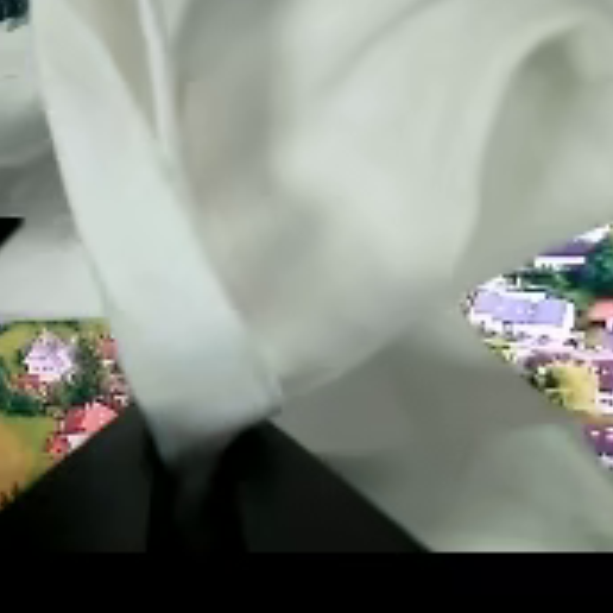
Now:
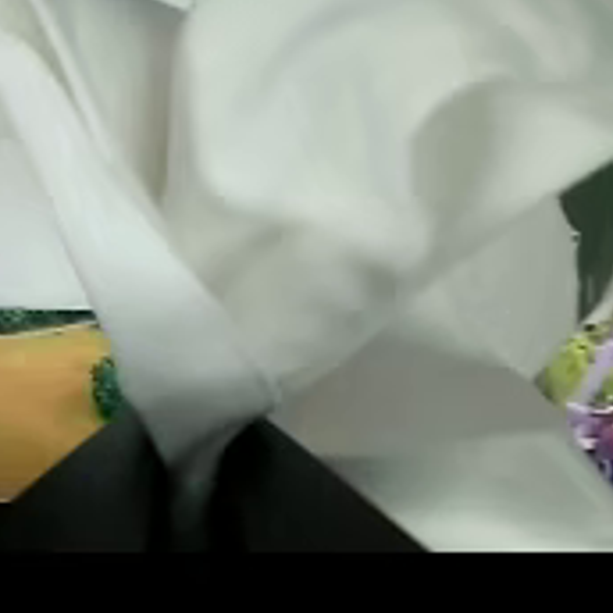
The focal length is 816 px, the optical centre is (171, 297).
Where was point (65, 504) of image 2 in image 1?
on the gripper
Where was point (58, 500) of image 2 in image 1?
on the gripper
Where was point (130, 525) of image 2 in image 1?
on the gripper
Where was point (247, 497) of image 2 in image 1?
on the gripper
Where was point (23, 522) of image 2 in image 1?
on the gripper
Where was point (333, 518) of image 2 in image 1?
on the gripper
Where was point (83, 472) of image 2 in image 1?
on the gripper
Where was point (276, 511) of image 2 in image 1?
on the gripper
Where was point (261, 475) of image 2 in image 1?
on the gripper
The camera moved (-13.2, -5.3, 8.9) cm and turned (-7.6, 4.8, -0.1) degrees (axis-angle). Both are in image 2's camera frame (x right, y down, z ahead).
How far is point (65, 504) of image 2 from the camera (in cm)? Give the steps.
Match in image 1: it moves with the camera, so can't triangulate
Estimated depth ≈ 11.1 cm
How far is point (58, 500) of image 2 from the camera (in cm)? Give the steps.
Match in image 1: it moves with the camera, so can't triangulate
Estimated depth ≈ 11.2 cm
